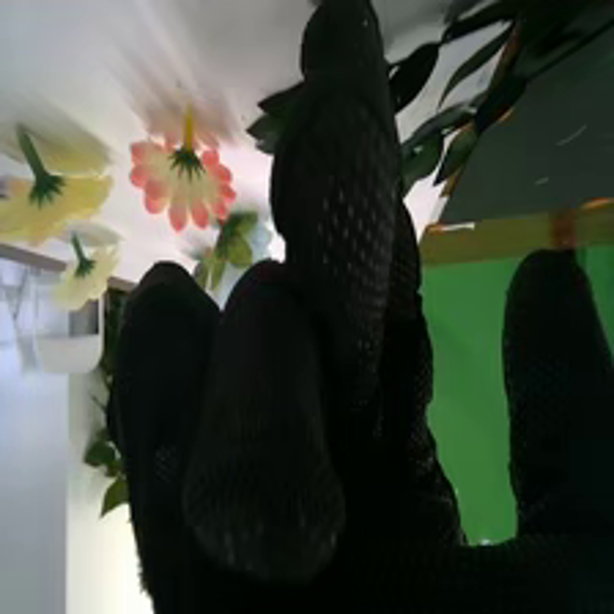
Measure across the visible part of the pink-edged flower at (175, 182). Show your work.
True size ≈ 3.0 cm
Endpoints: (146, 200), (217, 159)
Apparent size = √((217 − 146)² + (200 − 159)²) = 82 px
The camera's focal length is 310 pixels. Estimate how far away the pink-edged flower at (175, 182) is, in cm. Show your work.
Depth = focal length × true size ÷ apparent size = 310 × 3.0 ÷ 82 = 11.3 cm
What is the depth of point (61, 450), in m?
2.397
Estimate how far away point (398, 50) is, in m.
0.098
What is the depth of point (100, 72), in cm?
9.8
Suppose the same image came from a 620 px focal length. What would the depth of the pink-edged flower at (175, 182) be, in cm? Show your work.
Depth = focal length × true size ÷ apparent size = 620 × 3.0 ÷ 82 = 22.7 cm
